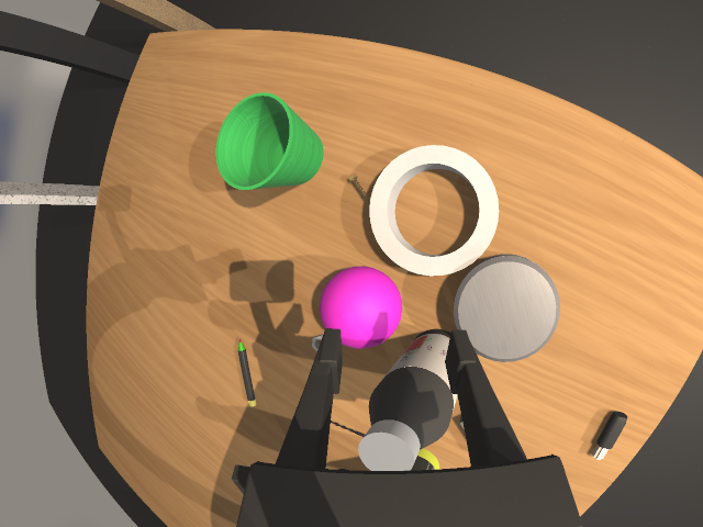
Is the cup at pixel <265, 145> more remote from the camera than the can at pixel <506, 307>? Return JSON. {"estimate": true}
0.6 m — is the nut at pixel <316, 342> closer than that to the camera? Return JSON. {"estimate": true}
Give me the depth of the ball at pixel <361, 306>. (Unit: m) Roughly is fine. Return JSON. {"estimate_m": 0.25}
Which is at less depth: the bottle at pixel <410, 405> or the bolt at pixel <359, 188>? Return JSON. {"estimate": "bottle"}
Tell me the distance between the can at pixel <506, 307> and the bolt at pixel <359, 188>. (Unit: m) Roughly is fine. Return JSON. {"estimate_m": 0.17}
